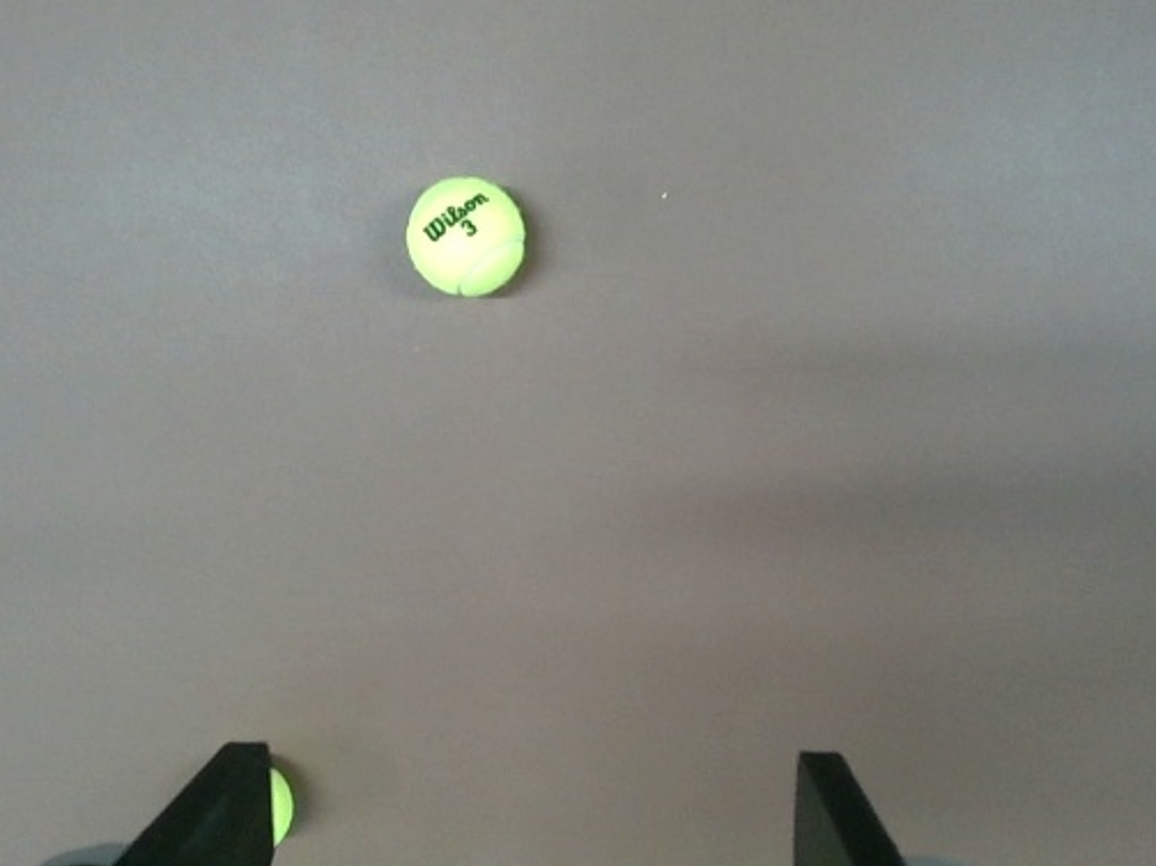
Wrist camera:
The physical width of the ball comes out to 2.7 inches.
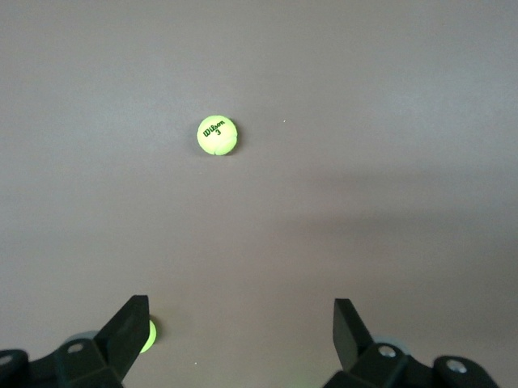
The physical width of the lettered ball comes out to 2.7 inches.
